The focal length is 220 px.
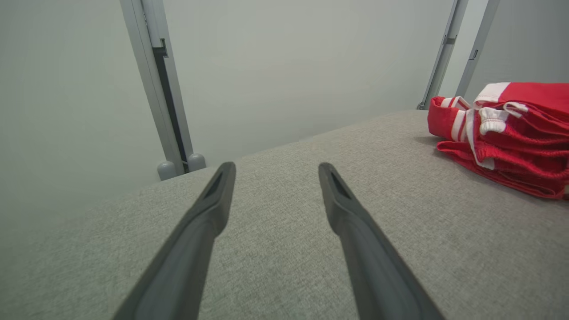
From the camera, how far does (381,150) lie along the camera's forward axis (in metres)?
0.306

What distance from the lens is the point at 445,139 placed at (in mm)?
329

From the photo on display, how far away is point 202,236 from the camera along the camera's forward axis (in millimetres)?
65

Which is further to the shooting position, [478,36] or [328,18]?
[478,36]

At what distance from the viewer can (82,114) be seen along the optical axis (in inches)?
15.36

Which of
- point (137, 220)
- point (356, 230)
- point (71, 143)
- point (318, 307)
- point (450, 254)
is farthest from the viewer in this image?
point (71, 143)

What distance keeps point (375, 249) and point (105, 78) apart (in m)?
0.505

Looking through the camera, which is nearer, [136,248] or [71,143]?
[136,248]

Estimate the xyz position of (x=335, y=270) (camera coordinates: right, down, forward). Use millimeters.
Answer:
(37, 83, 152)

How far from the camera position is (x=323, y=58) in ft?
1.997

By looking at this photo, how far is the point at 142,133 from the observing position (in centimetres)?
45.9

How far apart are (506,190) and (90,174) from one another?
2.236 ft

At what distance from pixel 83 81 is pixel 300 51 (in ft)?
1.532

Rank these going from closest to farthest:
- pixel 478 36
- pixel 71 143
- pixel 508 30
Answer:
pixel 71 143 → pixel 508 30 → pixel 478 36

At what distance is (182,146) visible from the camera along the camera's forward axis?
53.0 cm

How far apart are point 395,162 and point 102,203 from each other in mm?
350

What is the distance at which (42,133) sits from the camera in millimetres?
369

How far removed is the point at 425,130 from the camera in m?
0.371

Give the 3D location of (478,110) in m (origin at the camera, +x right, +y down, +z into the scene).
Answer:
(0.235, -0.053, 0.252)

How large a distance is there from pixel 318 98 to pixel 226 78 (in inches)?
11.57

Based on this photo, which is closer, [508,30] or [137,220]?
[137,220]

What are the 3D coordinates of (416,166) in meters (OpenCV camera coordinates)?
(0.166, 0.016, 0.267)

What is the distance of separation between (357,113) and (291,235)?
0.694 metres
